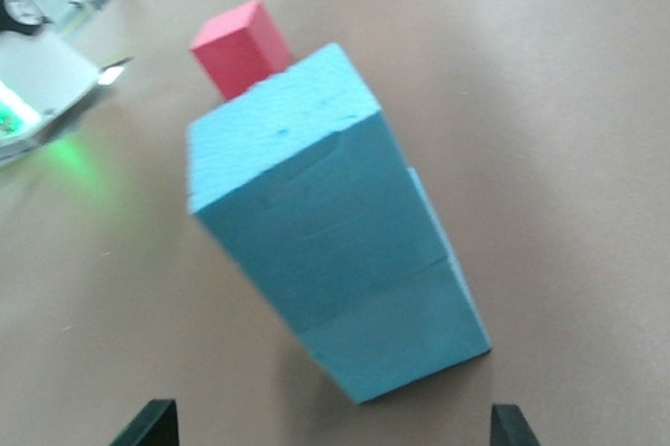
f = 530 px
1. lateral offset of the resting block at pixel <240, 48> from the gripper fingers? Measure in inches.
left 4.1 in
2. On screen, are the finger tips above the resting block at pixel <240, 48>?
no
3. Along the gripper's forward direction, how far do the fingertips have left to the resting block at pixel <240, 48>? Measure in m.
around 0.325 m
